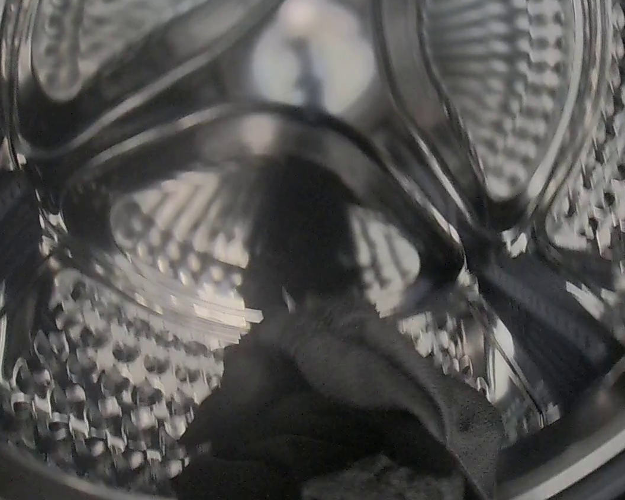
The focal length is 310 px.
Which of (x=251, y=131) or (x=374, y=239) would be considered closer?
(x=251, y=131)

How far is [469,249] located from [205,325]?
0.836 ft

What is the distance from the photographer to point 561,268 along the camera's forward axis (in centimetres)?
20.7

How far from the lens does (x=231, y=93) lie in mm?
203

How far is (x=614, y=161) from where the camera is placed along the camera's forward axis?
6.64 inches

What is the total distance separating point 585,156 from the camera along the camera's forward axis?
20.0 cm

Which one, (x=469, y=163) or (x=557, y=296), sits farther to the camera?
(x=469, y=163)

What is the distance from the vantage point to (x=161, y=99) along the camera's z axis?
204 millimetres

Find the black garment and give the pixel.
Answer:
[364, 423]

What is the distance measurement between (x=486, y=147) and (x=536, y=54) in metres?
0.099

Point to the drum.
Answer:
(506, 70)

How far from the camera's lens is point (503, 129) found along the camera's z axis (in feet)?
0.758

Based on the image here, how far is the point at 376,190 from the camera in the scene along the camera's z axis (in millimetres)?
238

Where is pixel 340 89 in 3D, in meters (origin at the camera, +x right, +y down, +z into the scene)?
(0.014, -0.109, 0.200)

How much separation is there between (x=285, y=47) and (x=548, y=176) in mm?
254

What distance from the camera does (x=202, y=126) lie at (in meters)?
0.216

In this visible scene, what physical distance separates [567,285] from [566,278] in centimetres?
1.2

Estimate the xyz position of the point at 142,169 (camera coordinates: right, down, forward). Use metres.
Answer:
(-0.132, -0.062, 0.233)
